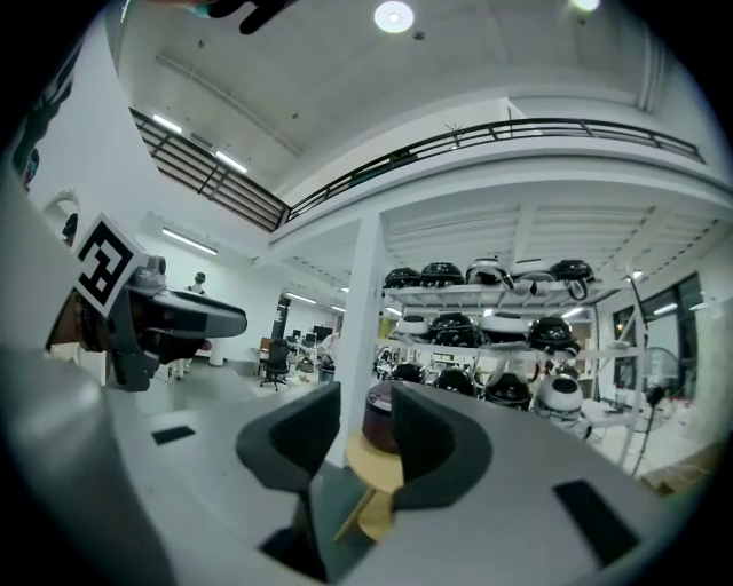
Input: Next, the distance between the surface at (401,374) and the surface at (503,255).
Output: 2.37 meters
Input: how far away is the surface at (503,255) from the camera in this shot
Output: 2.20 meters
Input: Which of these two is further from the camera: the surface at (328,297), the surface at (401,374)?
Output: The surface at (328,297)
